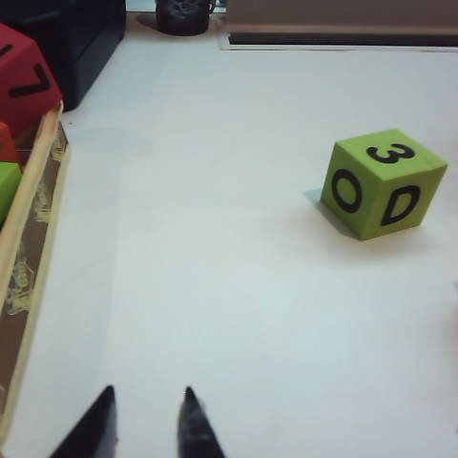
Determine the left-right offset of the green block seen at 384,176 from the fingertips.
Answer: About 12.2cm to the right, I think.
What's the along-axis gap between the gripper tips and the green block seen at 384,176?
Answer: 17.8cm from the fingertips.
